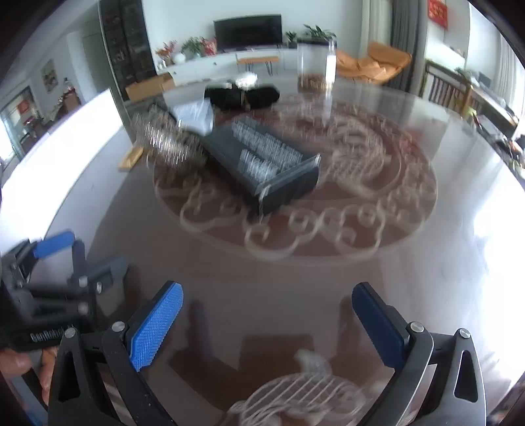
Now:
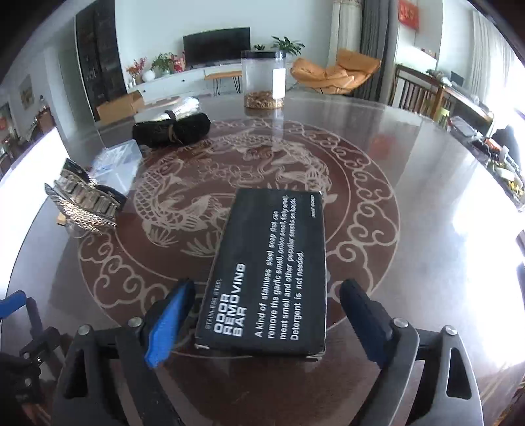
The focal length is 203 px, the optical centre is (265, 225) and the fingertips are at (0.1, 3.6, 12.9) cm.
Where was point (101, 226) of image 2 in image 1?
[189, 161]
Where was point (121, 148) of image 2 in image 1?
[197, 104]
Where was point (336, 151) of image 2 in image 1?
[385, 127]
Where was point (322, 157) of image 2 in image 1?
[375, 129]
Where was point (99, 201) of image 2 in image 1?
[189, 139]
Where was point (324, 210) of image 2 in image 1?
[383, 166]
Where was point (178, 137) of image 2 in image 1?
[249, 102]
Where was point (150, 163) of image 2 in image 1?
[224, 121]
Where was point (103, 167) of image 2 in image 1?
[183, 118]
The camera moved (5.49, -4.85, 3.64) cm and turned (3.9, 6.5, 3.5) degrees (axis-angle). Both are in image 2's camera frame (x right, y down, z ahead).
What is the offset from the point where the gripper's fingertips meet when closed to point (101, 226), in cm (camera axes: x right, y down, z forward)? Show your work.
Same point in image 1: (189, 161)
Lens distortion: too large to triangulate
Estimated depth ≈ 14.6 cm
Right of the camera ≈ -15.7 cm
Down from the camera ≈ 0.1 cm
From the fingertips = (right, down, depth) - fingertips = (-15.7, 0.1, 14.6) - (0.1, 3.6, 12.9) = (-15.8, -3.5, 1.7) cm
Between the fingers? no
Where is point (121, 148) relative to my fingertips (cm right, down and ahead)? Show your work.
Same point in image 1: (197, 104)
Lens distortion: too large to triangulate
Estimated depth ≈ 20.6 cm
Right of the camera ≈ -19.3 cm
Down from the camera ≈ -10.3 cm
From the fingertips = (right, down, depth) - fingertips = (-19.3, -10.3, 20.6) - (0.1, 3.6, 12.9) = (-19.4, -13.9, 7.7) cm
Between the fingers? no
